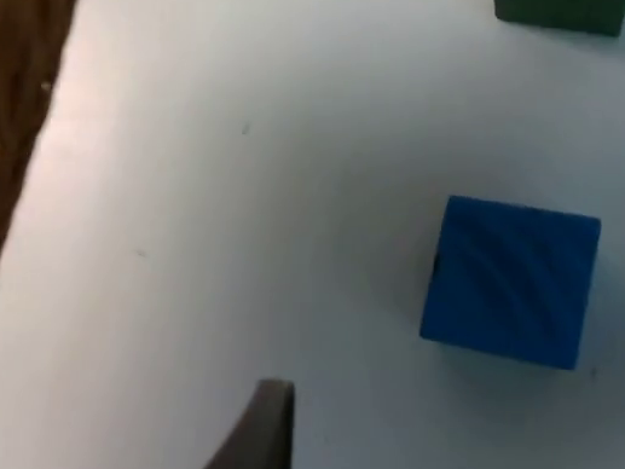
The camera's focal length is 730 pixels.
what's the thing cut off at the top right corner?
a dark green block

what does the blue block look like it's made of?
painted wood, by the look of it

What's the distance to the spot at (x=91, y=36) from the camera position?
36.1 cm

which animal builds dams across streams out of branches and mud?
Beavers build dams out of branches and mud.

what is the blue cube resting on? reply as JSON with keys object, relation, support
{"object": "blue cube", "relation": "on", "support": "white surface"}

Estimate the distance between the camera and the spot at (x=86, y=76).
35.7 cm

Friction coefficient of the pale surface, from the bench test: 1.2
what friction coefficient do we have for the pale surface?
The pale surface's friction coefficient is 1.2.

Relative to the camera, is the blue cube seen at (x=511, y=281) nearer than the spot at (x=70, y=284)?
Yes

